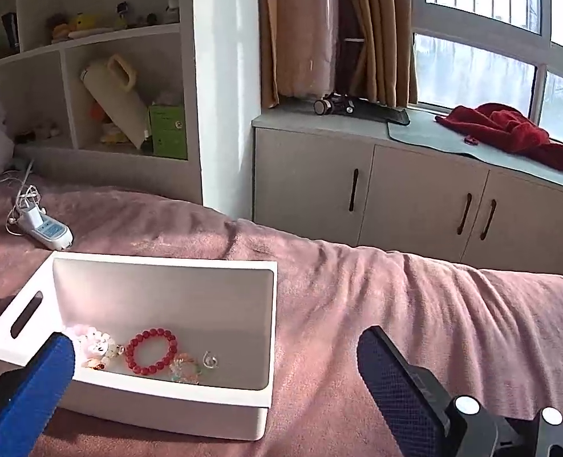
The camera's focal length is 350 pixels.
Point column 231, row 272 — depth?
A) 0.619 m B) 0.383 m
B) 0.383 m
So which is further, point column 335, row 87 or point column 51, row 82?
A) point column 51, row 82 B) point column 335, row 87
B) point column 335, row 87
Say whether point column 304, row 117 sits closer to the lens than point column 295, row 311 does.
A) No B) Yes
A) No
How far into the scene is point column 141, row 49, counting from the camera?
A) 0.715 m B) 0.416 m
A) 0.715 m
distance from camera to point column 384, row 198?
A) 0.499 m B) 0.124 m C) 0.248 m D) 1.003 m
D) 1.003 m
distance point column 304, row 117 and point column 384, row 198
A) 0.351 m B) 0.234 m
A) 0.351 m
